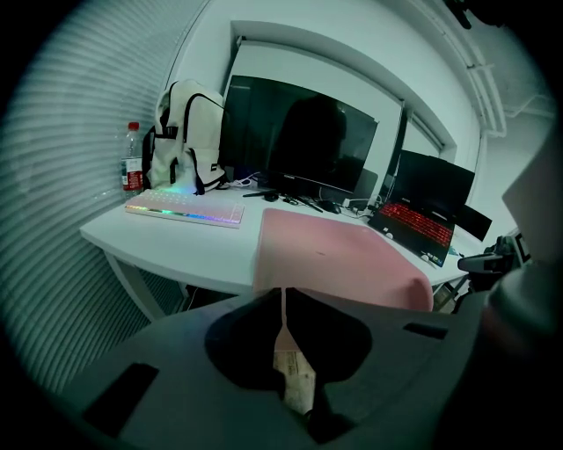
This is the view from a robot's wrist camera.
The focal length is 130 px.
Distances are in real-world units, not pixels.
Operator: Checking: how far is the spot at x=312, y=244 from the spot at x=208, y=185? Tell me briefly.
Robot: ~39.7 cm
Operator: Estimate the distance from the camera to the spot at x=208, y=185. Tell me briefly.
Robot: Maybe 42.2 cm.
Operator: What depth would a depth sensor at the camera report for the spot at x=389, y=175? Tell me briefly.
Robot: About 94.6 cm from the camera.
Operator: Is the spot at x=253, y=130 in excess of 68 cm from the lens?
Robot: Nope.
Operator: Would you say the spot at x=362, y=199 or the spot at x=312, y=244 is farther from the camera? Tell me briefly.
Robot: The spot at x=362, y=199.
Operator: Relative to the camera, is the spot at x=352, y=252 nearer than the spot at x=291, y=207?
Robot: Yep.
Operator: what's the real distance the spot at x=362, y=199 to the spot at x=253, y=130
Tell me briefly.
Robot: About 69.6 cm apart.
